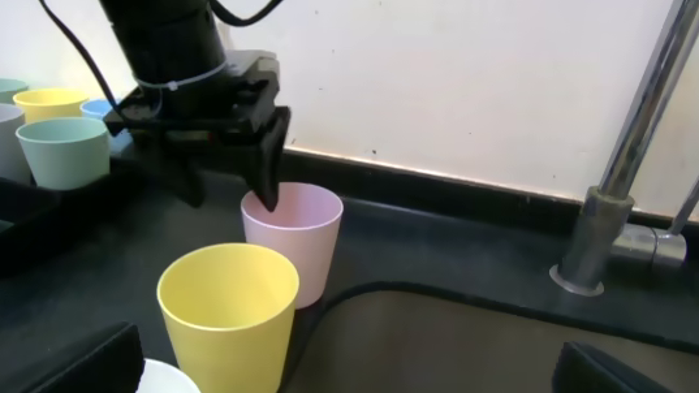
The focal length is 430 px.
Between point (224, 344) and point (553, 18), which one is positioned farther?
point (553, 18)

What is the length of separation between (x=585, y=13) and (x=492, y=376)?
347 millimetres

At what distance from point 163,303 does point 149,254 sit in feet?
0.60

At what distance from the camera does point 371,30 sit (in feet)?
1.50

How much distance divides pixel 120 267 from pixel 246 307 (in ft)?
0.50

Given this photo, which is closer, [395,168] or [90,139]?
[90,139]

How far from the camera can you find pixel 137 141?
0.29 m

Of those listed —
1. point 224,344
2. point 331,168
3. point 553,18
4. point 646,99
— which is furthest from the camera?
point 331,168

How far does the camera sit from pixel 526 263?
0.42 metres

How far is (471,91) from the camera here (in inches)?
18.16

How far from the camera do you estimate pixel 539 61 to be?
0.44m

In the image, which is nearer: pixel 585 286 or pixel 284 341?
pixel 284 341

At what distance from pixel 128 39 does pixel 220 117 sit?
62 mm

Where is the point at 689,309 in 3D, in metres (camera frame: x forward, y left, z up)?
(0.380, -0.305, -0.101)

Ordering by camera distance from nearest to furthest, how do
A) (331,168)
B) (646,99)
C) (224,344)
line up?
(224,344)
(646,99)
(331,168)

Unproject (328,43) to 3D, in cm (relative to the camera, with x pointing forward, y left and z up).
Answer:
(47.2, 2.3, 16.9)

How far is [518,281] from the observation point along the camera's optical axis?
15.44 inches

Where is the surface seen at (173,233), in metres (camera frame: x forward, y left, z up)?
(0.412, 0.171, -0.036)

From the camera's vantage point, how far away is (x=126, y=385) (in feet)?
0.30

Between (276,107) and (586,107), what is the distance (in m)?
0.33

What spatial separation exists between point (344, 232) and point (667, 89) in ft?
0.98

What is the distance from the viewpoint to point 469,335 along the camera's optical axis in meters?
0.35

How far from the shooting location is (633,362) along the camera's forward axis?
33.6 cm
